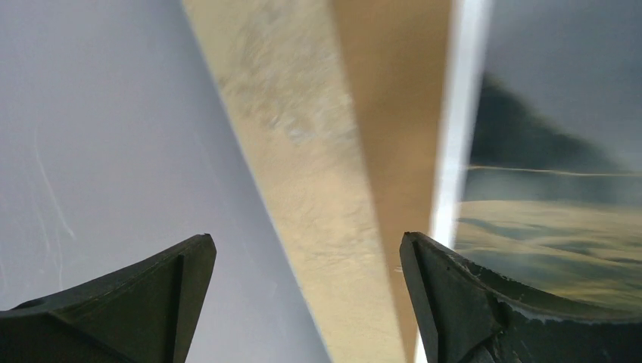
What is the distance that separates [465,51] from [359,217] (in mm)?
124

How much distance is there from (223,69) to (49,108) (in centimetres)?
11.0

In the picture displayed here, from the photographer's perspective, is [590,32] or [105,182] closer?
[590,32]

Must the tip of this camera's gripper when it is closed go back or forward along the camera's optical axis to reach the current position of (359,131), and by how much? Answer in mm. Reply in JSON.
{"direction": "forward", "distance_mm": 56}

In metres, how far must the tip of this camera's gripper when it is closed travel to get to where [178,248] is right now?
0.055

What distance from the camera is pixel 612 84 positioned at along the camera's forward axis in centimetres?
13.5

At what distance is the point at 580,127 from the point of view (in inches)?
5.75

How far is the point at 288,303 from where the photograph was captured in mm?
331

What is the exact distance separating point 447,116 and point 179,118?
20.9 centimetres

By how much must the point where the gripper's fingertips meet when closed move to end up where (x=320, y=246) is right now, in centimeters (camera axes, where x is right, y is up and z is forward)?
(0.3, -2.6, 11.6)

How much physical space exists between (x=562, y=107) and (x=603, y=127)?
0.018m

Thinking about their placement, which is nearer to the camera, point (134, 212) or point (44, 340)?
point (44, 340)

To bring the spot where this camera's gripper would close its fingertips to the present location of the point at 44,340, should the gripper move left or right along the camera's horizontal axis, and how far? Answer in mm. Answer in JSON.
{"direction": "left", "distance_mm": 44}

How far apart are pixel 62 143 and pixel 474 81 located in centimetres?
24.2

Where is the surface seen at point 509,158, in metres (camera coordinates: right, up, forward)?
(0.095, 0.014, 0.166)

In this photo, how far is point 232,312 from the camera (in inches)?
11.43

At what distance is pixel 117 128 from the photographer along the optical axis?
0.747ft

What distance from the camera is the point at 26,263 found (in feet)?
0.599

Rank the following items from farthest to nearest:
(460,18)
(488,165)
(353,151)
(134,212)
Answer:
(134,212)
(353,151)
(488,165)
(460,18)

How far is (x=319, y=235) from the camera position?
26.0cm

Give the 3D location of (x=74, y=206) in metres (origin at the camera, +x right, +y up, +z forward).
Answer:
(-0.161, -0.014, 0.207)

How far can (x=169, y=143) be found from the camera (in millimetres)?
259

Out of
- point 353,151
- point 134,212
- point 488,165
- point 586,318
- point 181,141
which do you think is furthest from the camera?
point 181,141

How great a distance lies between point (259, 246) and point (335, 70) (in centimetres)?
19.1

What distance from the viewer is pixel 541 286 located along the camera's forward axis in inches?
7.26

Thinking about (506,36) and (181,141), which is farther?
(181,141)

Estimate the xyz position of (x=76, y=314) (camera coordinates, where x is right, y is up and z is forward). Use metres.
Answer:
(-0.052, -0.027, 0.067)
